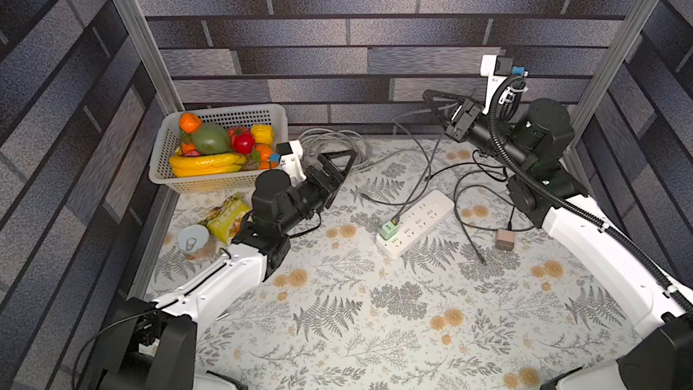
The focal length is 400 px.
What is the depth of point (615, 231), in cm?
50.6
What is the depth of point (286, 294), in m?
0.924
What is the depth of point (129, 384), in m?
0.432
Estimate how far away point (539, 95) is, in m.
1.171
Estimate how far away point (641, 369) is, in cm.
45.2
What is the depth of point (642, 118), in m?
0.957
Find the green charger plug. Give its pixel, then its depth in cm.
(387, 230), 94.1 cm
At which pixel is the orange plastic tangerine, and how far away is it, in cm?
(189, 122), 110.9 cm
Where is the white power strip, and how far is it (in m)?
(437, 204), 1.060 m
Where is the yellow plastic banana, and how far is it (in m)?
(183, 164), 1.081 m
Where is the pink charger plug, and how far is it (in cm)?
(505, 239), 98.1 cm
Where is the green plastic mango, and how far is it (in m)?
(210, 138), 1.097 m
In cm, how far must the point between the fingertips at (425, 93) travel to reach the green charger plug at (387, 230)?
38.3
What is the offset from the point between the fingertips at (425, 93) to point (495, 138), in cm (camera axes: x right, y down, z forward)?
9.7, 8.2, -6.4
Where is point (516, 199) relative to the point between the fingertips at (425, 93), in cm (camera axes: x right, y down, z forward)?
11.9, 17.4, -8.6
